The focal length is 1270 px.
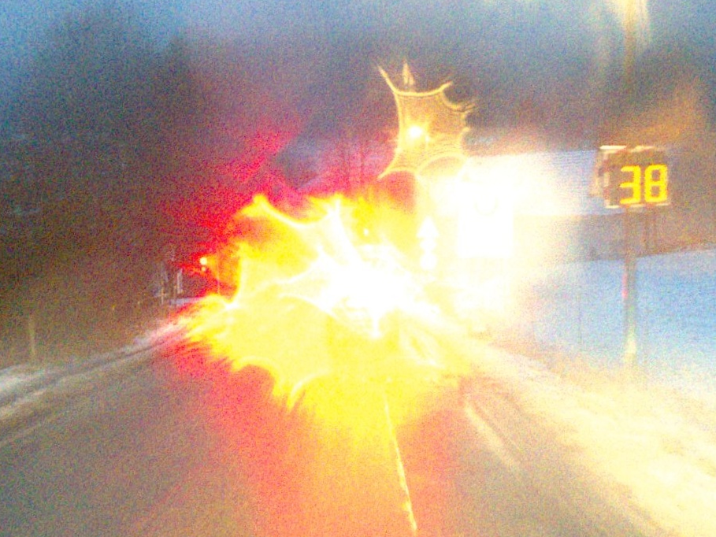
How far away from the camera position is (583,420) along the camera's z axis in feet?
41.9

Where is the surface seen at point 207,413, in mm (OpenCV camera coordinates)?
(-1762, 1616, 14904)

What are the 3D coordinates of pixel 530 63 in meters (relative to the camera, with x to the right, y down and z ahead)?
(3.87, -4.38, 28.39)

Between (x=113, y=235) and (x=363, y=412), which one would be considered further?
(x=113, y=235)

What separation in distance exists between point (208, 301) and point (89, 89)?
107ft

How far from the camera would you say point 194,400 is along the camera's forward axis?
16.7 m

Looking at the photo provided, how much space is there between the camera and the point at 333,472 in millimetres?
10045

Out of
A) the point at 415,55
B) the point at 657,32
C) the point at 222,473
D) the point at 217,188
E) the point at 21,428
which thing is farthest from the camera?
the point at 217,188

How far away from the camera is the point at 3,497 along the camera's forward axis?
9690mm

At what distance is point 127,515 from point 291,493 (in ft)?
4.08

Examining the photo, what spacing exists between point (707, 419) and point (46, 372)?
14916mm

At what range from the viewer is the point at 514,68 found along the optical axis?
2844 cm

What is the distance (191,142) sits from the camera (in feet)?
159

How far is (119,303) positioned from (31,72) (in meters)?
12.3

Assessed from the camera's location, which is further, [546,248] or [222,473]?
[546,248]

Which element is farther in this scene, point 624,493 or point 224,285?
point 224,285

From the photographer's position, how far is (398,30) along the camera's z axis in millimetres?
28554

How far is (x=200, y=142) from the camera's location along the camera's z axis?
4846 centimetres

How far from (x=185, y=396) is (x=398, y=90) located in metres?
13.4

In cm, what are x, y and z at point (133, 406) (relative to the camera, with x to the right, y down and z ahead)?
(-288, 168, 1635)

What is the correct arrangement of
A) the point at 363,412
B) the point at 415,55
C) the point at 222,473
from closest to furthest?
1. the point at 222,473
2. the point at 363,412
3. the point at 415,55

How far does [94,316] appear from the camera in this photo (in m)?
35.2

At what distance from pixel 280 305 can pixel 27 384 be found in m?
5.38
